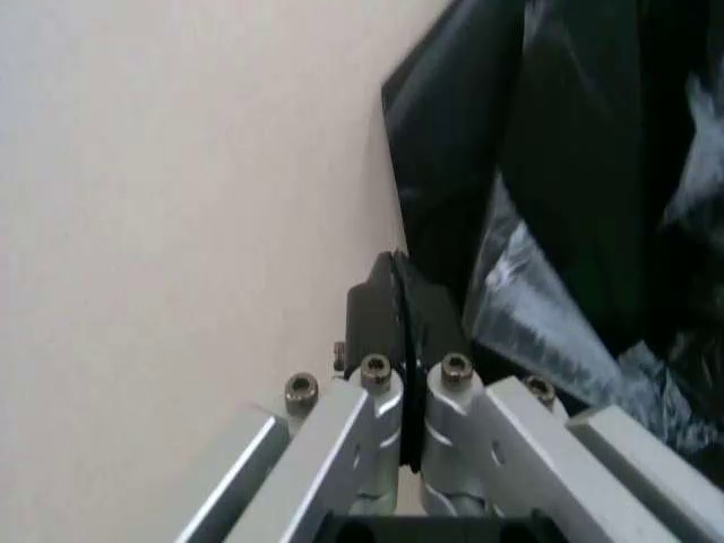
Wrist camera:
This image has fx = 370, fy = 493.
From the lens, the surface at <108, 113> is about 19.6 centimeters away.
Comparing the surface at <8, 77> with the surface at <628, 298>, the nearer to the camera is the surface at <8, 77>.
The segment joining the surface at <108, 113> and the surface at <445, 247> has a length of 20.6 centimeters.
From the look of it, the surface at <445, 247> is 24.0 centimeters from the camera.
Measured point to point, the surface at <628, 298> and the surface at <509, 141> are 11.3 centimeters apart.
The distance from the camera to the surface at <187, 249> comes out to 23.1 centimeters.
